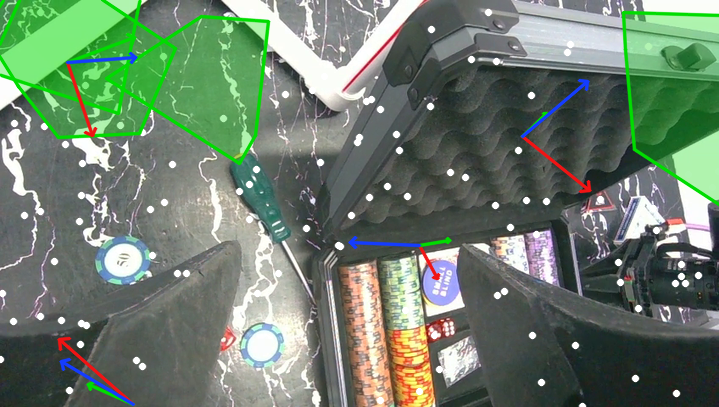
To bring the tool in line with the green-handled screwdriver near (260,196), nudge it left.
